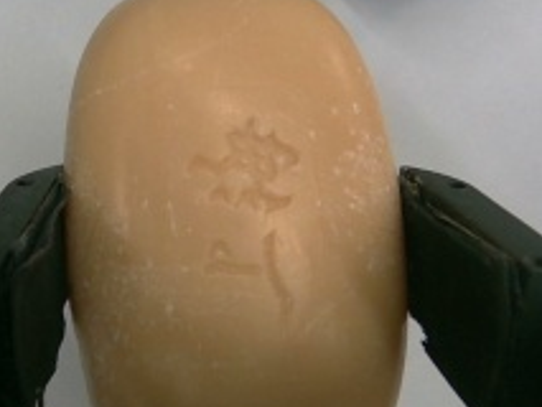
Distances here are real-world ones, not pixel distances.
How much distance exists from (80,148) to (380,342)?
54 millimetres

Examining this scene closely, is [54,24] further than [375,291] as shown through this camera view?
Yes

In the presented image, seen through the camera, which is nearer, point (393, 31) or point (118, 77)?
point (118, 77)

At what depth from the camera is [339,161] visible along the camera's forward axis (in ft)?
0.279

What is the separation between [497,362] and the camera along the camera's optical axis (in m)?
0.077

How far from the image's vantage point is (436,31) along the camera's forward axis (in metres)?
0.234

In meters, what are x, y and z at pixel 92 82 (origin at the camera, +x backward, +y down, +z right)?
(-0.086, -0.020, -0.029)

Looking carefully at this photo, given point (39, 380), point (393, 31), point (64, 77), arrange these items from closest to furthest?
1. point (39, 380)
2. point (64, 77)
3. point (393, 31)

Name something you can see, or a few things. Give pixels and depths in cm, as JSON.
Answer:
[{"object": "soap bar", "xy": [235, 225], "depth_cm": 7.7}]

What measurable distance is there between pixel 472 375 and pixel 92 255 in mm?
56

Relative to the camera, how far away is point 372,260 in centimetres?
8.5

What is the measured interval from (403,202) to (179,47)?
1.74 inches

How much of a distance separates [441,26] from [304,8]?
0.159 m

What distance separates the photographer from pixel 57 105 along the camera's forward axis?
0.627 feet

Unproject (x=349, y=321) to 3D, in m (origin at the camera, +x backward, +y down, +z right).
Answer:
(-0.081, 0.017, 0.011)

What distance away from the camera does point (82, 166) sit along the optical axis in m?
0.083

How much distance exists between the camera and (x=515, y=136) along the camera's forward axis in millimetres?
234

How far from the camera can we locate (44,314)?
0.250ft
